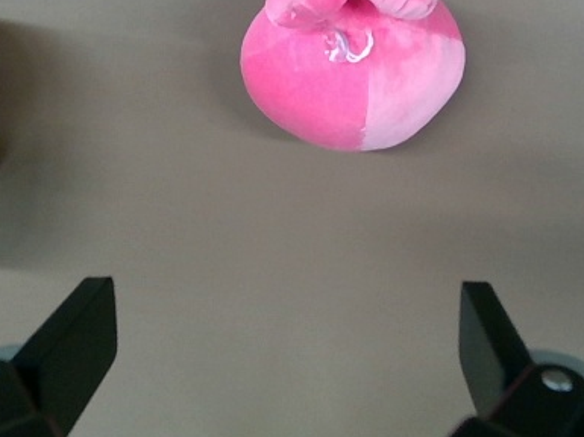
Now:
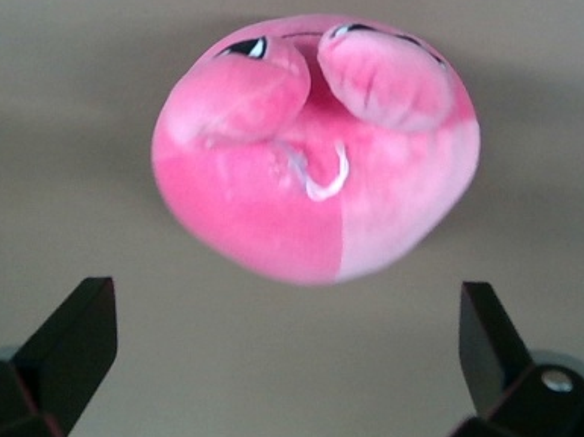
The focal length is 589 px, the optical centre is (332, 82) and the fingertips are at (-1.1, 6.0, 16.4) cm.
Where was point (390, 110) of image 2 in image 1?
out of view
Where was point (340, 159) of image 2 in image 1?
[368, 37]
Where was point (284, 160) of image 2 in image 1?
[334, 38]
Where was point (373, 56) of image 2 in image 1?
out of view
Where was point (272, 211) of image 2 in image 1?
[323, 76]
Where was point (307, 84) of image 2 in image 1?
out of view
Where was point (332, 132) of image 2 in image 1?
[364, 23]
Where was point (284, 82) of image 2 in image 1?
out of view
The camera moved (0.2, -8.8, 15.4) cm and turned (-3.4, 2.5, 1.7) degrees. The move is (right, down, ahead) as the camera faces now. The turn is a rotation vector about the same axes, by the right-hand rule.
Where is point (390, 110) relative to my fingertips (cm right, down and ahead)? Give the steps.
Same point in image 1: out of view, so can't triangulate
Depth ~ 21.8 cm
Right of the camera = (x - centre x) * depth / focal length = (390 - 332) * 21.8 / 589 = 2.1 cm
Down from the camera = (y - centre y) * depth / focal length = (110 - 82) * 21.8 / 589 = 1.0 cm
Offset = (right, down, depth) - fingertips = (2.1, 1.0, 21.8) - (-1.1, 6.0, 16.4) = (3.2, -5.0, 5.4) cm
Is that point where the fingertips would close? no
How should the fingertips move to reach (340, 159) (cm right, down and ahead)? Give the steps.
Same point in image 1: (368, 37)
Lens distortion: small
Without the rotation = (368, 37) rotated by (3.4, -2.5, -1.7) degrees = (341, 1)
Disparity in y = 1 - 159 = -158 px
Pixels from centre = 1 - 82 = -81 px
Depth = (focal length * move down - pixels from centre * move ahead) / disparity = (589 * (-8.8) - (-81) * 15.4) / (-158) = (-5183.2 - (-1247.4)) / (-158) = -3935.8 / (-158) = 24.9 cm
Right of the camera = (x - centre x) * depth / focal length = (340 - 332) * 24.9 / 589 = 0.3 cm
Down from the camera = (y - centre y) * depth / focal length = (159 - 82) * 24.9 / 589 = 3.3 cm
Offset = (right, down, depth) - fingertips = (0.3, 3.3, 24.9) - (-1.1, 6.0, 16.4) = (1.4, -2.7, 8.5) cm
Is that point where the fingertips would close? no
